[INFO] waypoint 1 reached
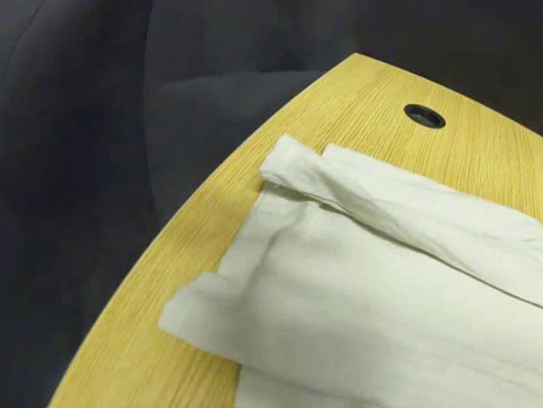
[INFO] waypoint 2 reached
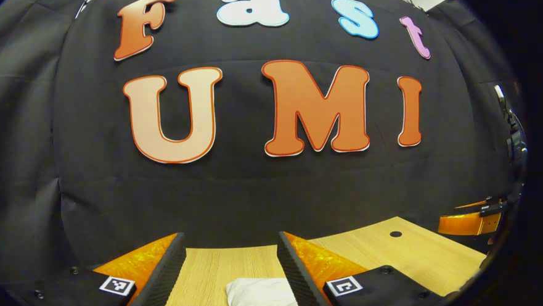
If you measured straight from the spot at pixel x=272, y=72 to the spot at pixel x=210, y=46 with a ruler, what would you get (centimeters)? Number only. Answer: 21.4
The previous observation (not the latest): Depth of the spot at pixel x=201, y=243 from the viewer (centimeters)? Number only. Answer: 25.0
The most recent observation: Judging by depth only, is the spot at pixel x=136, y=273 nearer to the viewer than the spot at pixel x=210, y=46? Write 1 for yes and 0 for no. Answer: 1
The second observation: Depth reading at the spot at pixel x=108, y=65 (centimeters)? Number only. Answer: 44.3
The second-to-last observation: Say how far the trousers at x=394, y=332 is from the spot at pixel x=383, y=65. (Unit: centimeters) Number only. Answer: 51.7
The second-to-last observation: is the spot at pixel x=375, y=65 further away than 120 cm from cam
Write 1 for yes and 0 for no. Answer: 0
